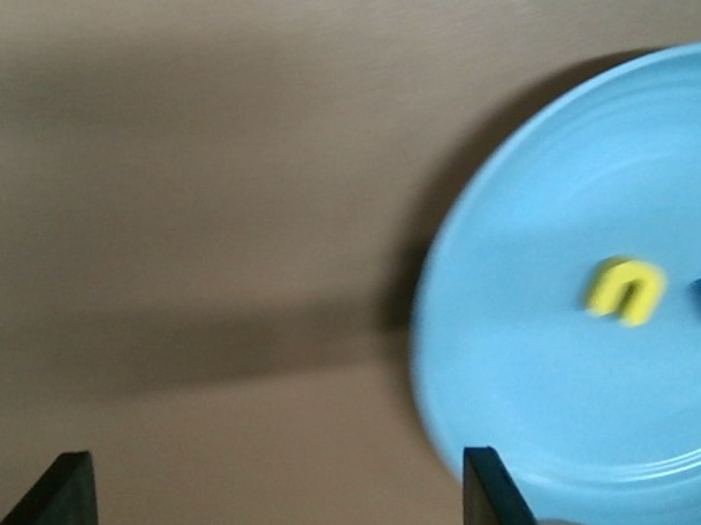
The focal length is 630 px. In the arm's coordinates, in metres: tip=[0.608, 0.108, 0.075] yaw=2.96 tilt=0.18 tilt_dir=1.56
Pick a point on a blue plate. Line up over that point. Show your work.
Blue plate: at (679, 428)
Spot straight below the gripper: (284, 328)
Offset right in the image ≈ 0.162 m
Offset up in the image ≈ -0.050 m
Image right, in the arm's axes = (cos(yaw), sin(yaw)) = (cos(2.96), sin(2.96)) = (-0.984, 0.181)
Image up, in the arm's axes = (-sin(yaw), cos(yaw)) = (-0.181, -0.984)
Move = offset right × image right + offset up × image up = 0.162 × (-0.984, 0.181) + (-0.050) × (-0.181, -0.984) = (-0.150, 0.079) m
Target = tip + move = (0.608, 0.108) + (-0.150, 0.079) = (0.458, 0.187) m
Distance to move = √((-0.150)² + 0.079²) = 0.170 m
Lined up to begin with (within 0.02 m)? 0.170 ≥ 0.02, so no
